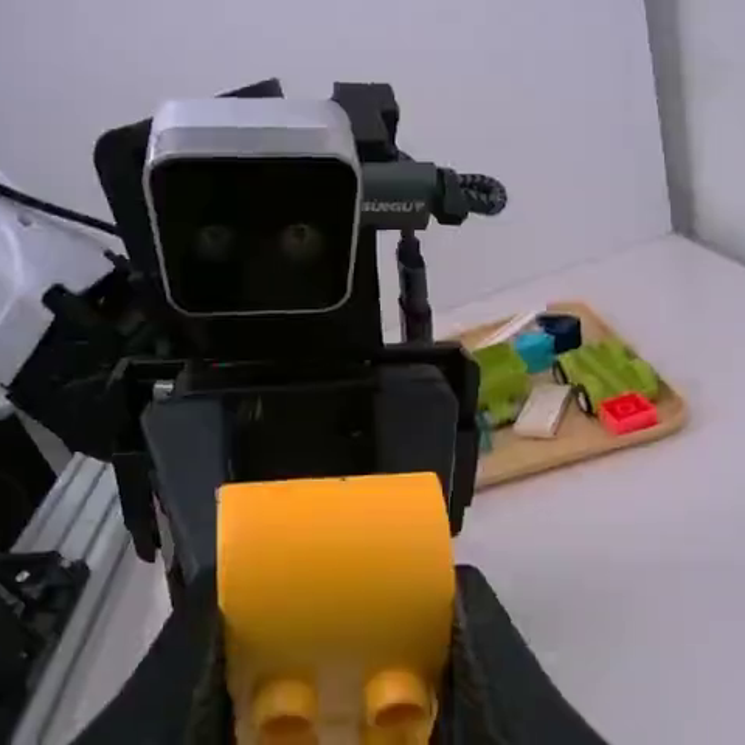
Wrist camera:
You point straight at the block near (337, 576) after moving 0.001 m left and 0.014 m up.
